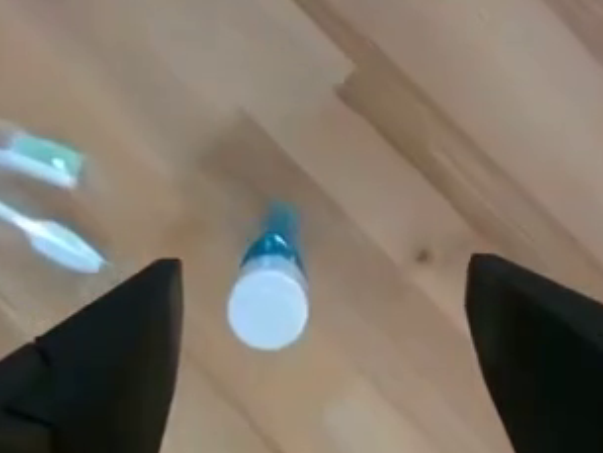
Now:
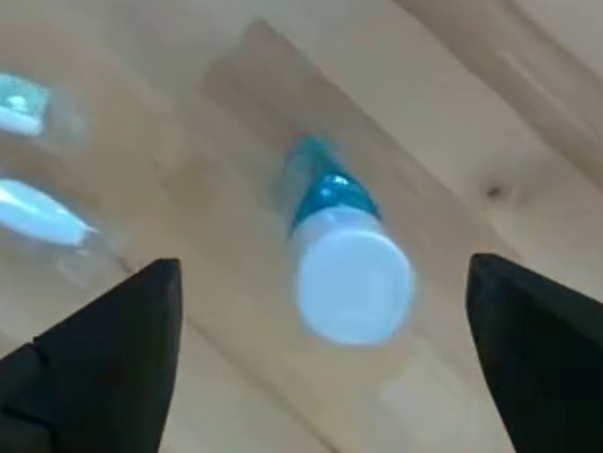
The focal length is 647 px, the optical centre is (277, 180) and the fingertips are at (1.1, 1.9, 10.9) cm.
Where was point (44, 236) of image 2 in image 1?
[70, 265]
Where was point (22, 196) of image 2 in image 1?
[56, 233]
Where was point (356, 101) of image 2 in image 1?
[315, 179]
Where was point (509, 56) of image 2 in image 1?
[437, 153]
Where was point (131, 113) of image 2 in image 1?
[142, 176]
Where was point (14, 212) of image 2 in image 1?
[50, 245]
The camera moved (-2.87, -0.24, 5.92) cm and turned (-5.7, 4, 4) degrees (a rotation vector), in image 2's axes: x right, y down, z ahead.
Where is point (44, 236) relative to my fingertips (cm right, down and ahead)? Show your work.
Same point in image 1: (70, 265)
Lens distortion: small
Without the rotation = (70, 265) rotated by (5.7, -4, -4) degrees = (26, 217)
Parallax in y = 217 - 236 = -19 px
Pixels from centre = 217 - 180 = 37 px
Depth = (focal length * move down - pixels from centre * move ahead) / parallax = (647 * (-0.24) - 37 * 5.92) / (-19) = (-155.28 - 219.04) / (-19) = -374.32 / (-19) = 19.7 cm
Right of the camera = (x - centre x) * depth / focal length = (44 - 277) * 19.7 / 647 = -7.1 cm
Down from the camera = (y - centre y) * depth / focal length = (236 - 180) * 19.7 / 647 = 1.7 cm
From the fingertips = (right, down, depth) - fingertips = (-7.1, 1.7, 19.7) - (1.1, 1.9, 10.9) = (-8.2, -0.2, 8.8) cm
Between the fingers? no
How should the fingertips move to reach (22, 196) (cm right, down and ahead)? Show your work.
Same point in image 1: (56, 233)
Lens distortion: small, but the parallax is too slight for a reliable depth
Estimated depth ≈ 19.8 cm
Right of the camera = (x - centre x) * depth / focal length = (22 - 277) * 19.8 / 647 = -7.8 cm
Down from the camera = (y - centre y) * depth / focal length = (196 - 180) * 19.8 / 647 = 0.5 cm
From the fingertips = (right, down, depth) - fingertips = (-7.8, 0.5, 19.8) - (1.1, 1.9, 10.9) = (-8.9, -1.4, 8.9) cm
Between the fingers? no
